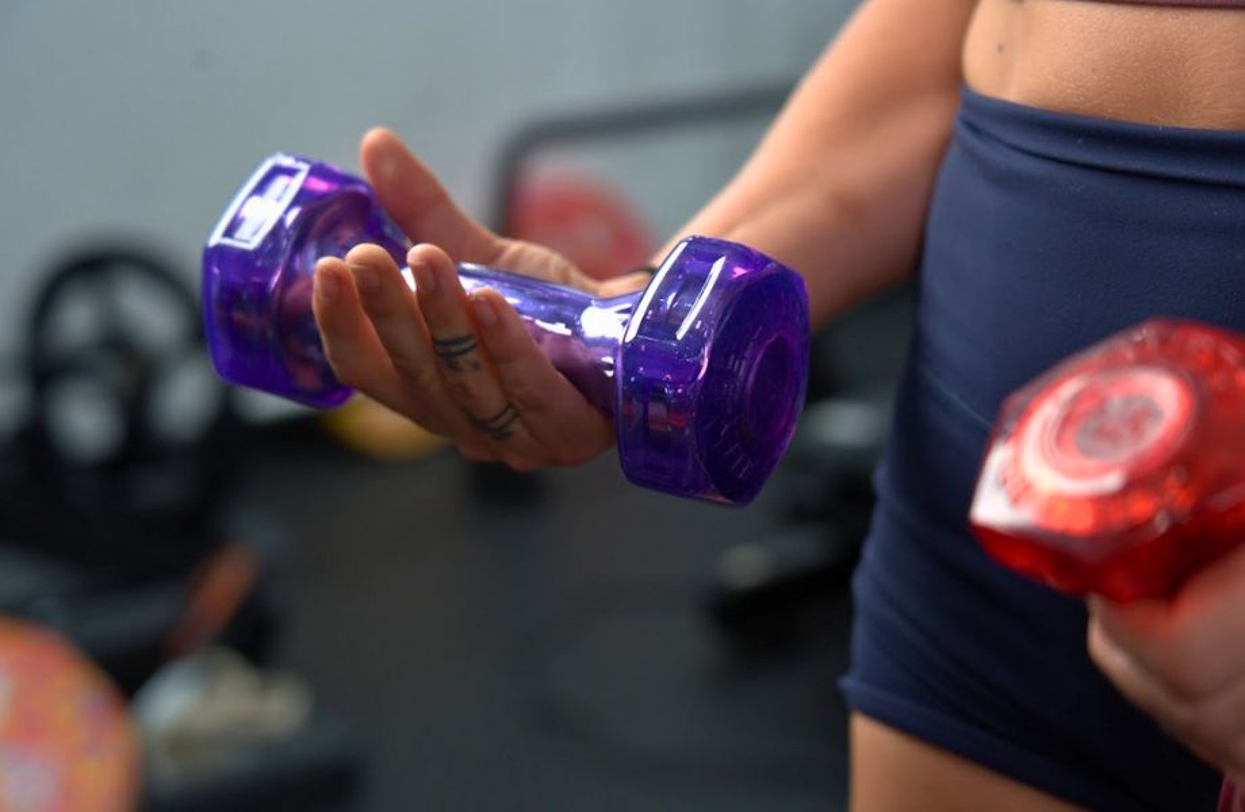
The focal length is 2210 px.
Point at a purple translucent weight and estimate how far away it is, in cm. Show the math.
Pixel: (617, 349)
Opposite edges: (203, 252), (800, 390)
Size in the image = √((800 − 203)² + (390 − 252)²) = 613 px
Actual size ≈ 17.0 cm
Distance = focal length × actual size ÷ size in the image = 2210 × 17.0 ÷ 613 = 61.3 cm
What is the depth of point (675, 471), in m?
0.592
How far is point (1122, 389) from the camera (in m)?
0.499
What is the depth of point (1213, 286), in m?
0.596
